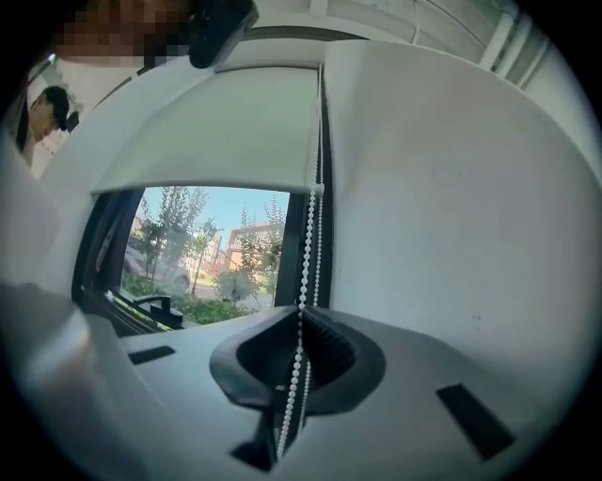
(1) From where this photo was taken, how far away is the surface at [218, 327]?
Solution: about 0.064 m
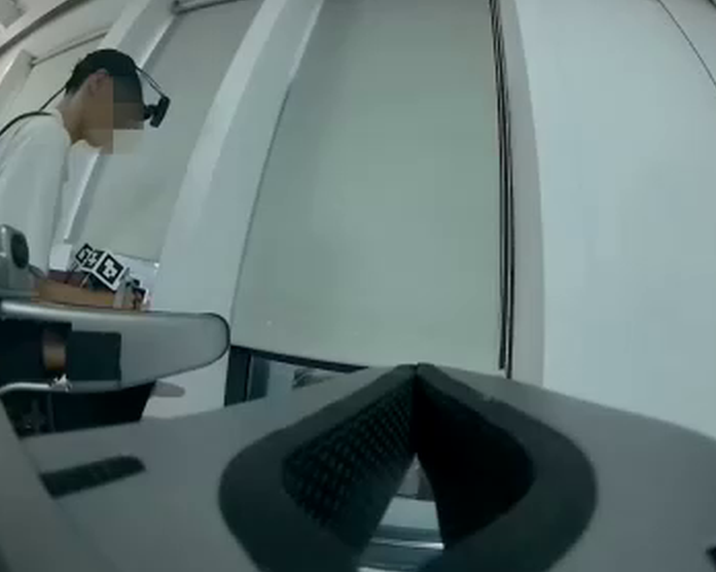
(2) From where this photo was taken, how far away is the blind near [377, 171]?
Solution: about 0.826 m
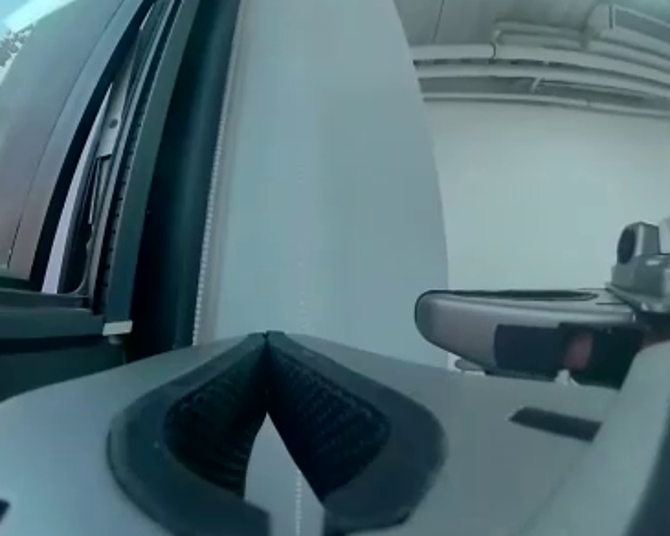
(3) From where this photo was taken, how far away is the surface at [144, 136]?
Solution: about 0.183 m
